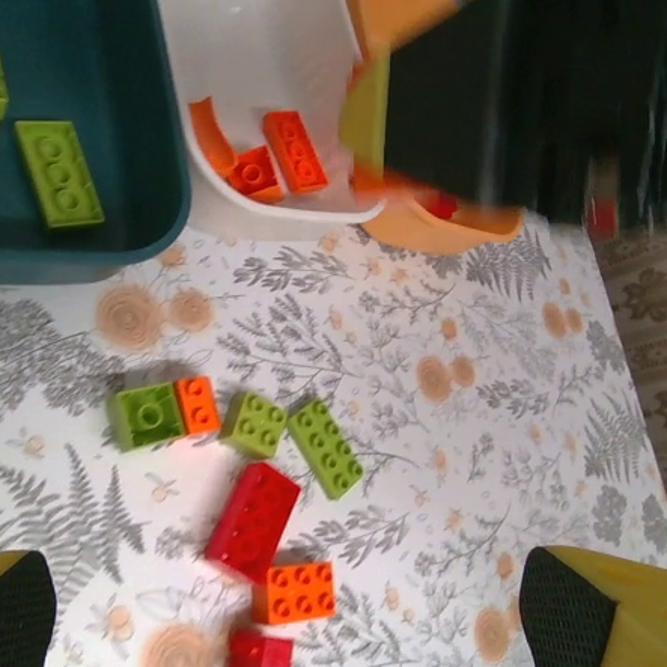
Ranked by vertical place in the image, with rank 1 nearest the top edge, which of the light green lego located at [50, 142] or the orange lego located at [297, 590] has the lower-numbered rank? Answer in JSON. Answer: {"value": "the light green lego"}
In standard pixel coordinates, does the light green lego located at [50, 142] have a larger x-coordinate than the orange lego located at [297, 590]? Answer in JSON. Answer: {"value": "no"}
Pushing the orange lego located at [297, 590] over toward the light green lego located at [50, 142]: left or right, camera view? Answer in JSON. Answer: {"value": "left"}
